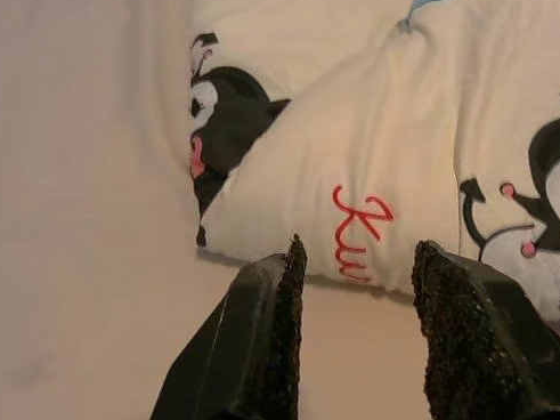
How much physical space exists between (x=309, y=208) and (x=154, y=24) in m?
0.37

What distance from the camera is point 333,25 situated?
482 millimetres

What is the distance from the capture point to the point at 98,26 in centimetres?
56.4

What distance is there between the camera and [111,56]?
0.53 m

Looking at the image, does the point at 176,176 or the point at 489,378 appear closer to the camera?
the point at 489,378

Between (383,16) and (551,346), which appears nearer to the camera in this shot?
(551,346)

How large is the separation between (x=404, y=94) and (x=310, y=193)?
0.387 ft

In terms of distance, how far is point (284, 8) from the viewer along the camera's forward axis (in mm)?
496

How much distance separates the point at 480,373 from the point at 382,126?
0.30 metres

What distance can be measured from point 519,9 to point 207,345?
1.416 ft

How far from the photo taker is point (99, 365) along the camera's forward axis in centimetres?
34.0

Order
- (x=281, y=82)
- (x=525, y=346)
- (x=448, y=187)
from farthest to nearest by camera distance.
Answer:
1. (x=281, y=82)
2. (x=448, y=187)
3. (x=525, y=346)

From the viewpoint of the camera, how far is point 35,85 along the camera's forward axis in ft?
1.66

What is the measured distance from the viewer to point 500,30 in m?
0.38

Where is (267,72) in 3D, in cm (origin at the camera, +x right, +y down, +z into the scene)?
(-1.1, -13.1, 44.2)

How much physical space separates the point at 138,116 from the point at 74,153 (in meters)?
0.07

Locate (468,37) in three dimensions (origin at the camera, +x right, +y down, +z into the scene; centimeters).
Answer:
(16.2, -14.8, 38.3)

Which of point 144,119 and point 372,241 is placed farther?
point 144,119

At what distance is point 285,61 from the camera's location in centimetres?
45.1

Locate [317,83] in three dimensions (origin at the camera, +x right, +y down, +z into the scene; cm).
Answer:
(3.4, -11.1, 40.6)

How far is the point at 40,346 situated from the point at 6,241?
0.335ft

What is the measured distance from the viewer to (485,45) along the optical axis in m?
0.38

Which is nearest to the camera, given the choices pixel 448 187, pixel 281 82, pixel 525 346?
pixel 525 346
